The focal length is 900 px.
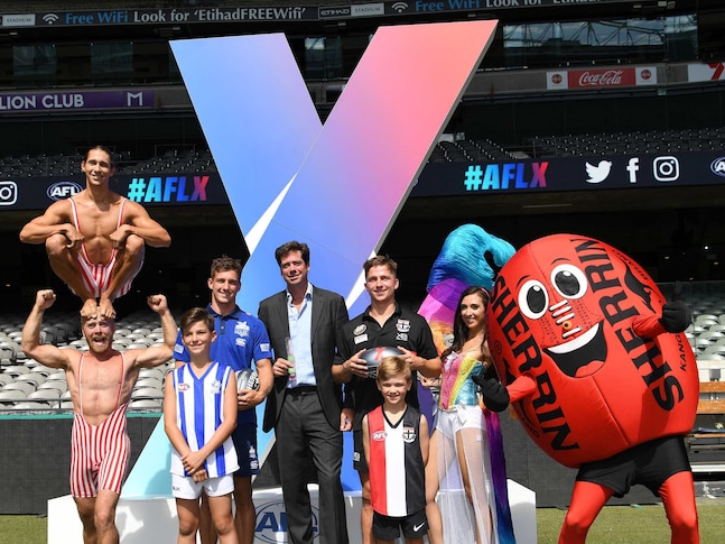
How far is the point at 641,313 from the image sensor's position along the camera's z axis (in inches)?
174

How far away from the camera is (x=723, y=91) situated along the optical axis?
85.1 ft

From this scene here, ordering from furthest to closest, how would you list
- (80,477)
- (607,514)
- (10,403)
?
(10,403), (607,514), (80,477)

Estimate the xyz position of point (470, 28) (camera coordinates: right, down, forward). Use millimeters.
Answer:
(854, -1933, 7146)

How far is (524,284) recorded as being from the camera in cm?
462

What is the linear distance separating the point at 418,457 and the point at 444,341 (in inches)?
59.2

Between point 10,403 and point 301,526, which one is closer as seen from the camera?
point 301,526

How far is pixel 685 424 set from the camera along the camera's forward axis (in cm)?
433

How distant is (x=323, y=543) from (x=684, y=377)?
2176mm

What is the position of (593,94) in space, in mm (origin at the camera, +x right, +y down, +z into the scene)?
(6626, -5086, 25926)

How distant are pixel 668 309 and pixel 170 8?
25.0 meters

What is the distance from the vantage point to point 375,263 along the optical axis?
16.8 ft

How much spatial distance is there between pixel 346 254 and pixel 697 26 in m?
22.5

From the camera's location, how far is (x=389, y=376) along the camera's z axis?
4.79 m

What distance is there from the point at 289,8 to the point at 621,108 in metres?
9.98

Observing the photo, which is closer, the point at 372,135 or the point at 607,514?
the point at 372,135

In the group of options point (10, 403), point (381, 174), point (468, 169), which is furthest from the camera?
point (468, 169)

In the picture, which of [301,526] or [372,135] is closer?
[301,526]

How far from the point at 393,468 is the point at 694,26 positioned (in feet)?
79.7

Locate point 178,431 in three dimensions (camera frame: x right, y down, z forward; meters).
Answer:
(-1.01, 0.87, 4.87)

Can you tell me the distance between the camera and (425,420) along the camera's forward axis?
16.7 feet

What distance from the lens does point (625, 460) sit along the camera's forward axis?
4.35m

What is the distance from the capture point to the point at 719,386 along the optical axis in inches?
520
